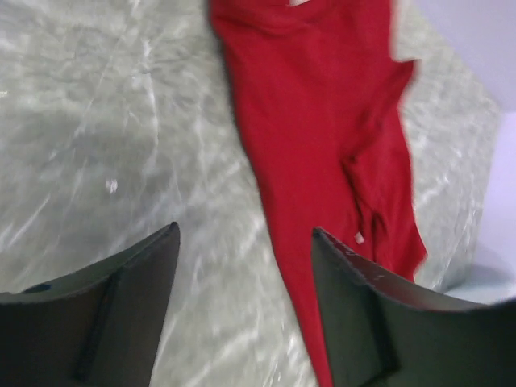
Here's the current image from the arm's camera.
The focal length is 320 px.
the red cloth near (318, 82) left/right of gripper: Right
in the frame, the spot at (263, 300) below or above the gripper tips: Below
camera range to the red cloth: 284 mm
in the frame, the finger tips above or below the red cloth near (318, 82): Below
